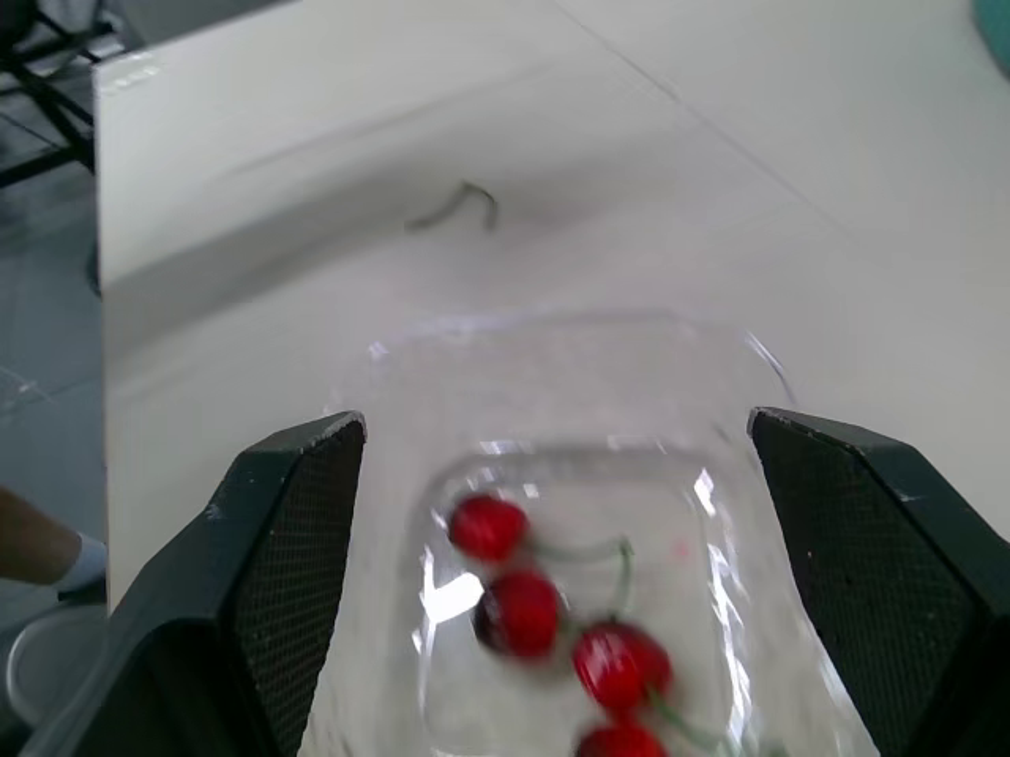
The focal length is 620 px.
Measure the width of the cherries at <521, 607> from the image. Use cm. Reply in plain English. To fit around the cherries at <521, 607>, the fingers should spread 2.4 cm.
